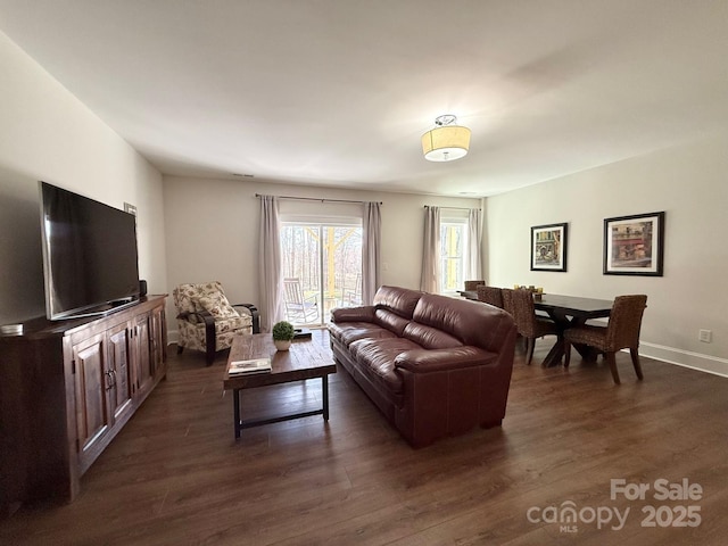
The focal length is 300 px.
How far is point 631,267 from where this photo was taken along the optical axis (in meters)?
3.95

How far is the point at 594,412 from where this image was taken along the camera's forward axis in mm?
2479

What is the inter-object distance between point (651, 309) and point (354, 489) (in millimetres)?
4351

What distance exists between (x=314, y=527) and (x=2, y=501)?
158 cm

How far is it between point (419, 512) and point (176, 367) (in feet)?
10.4

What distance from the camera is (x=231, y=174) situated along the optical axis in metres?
4.54

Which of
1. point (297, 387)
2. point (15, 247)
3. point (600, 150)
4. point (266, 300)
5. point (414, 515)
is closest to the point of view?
point (414, 515)

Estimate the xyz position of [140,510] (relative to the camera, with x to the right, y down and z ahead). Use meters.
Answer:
(-1.16, 1.23, 1.55)

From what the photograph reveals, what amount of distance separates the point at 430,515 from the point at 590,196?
4.80 meters

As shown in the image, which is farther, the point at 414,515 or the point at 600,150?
the point at 600,150

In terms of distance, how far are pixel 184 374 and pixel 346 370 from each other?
1.77 meters

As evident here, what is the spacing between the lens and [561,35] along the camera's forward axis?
1.73 m

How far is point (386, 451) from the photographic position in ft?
6.54

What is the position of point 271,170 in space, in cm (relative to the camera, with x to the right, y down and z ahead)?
(-135, -150, 435)

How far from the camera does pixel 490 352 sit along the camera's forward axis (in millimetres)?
2221

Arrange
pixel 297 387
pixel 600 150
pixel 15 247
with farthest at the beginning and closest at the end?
pixel 600 150 > pixel 297 387 > pixel 15 247

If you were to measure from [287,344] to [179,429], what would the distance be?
3.23ft

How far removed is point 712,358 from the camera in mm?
3279

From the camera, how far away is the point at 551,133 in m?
3.15

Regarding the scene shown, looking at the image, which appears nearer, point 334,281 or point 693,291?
point 693,291

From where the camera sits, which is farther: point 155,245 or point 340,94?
point 155,245

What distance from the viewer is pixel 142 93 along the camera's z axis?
7.64ft

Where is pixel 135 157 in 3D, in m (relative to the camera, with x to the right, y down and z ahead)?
(-2.72, -1.38, 3.56)
